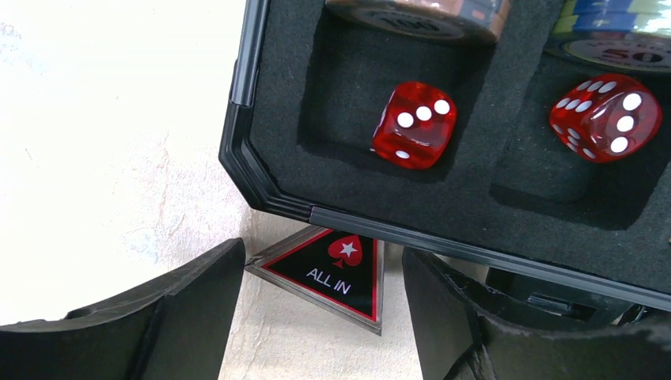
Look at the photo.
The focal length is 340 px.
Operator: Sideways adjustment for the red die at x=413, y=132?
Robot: Right by 0.026 m
